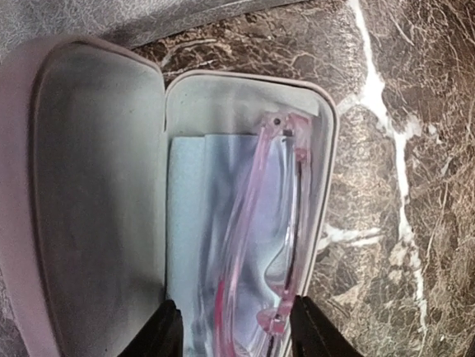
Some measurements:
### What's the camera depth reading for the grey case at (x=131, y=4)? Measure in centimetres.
7.9 centimetres.

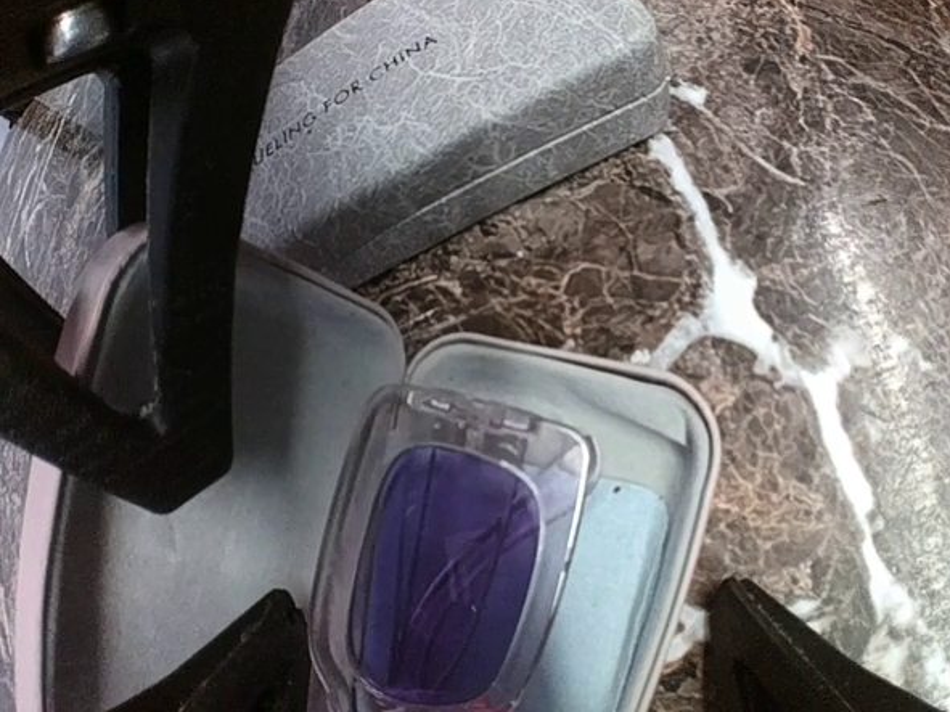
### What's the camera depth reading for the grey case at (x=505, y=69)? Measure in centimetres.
10.7 centimetres.

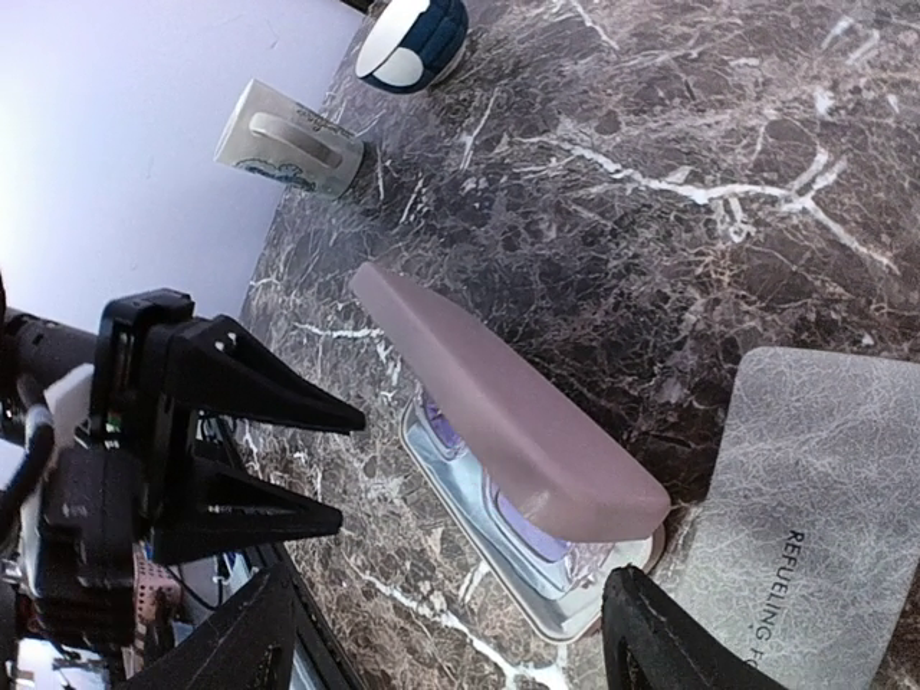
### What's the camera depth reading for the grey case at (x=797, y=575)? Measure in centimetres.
9.6 centimetres.

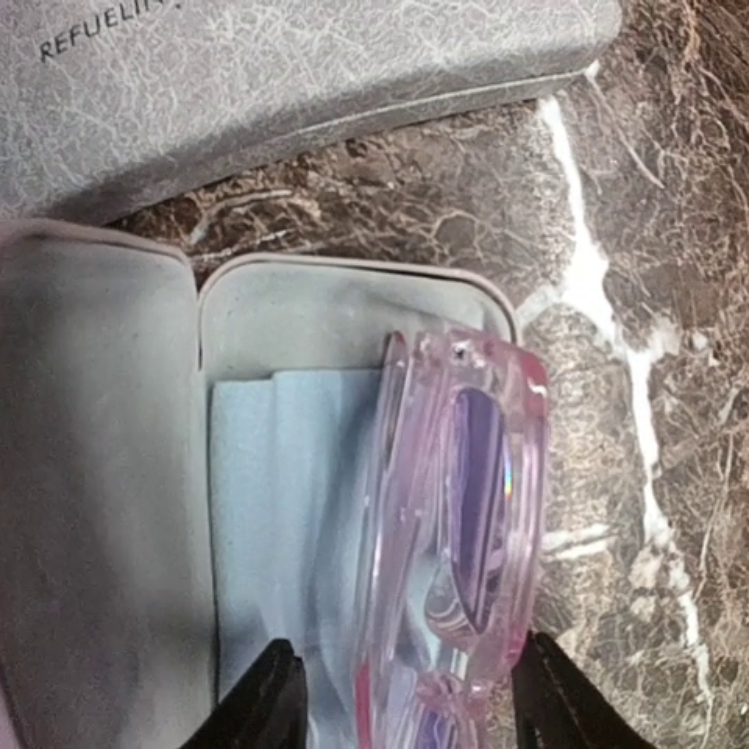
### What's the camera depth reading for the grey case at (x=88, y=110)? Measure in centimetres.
7.6 centimetres.

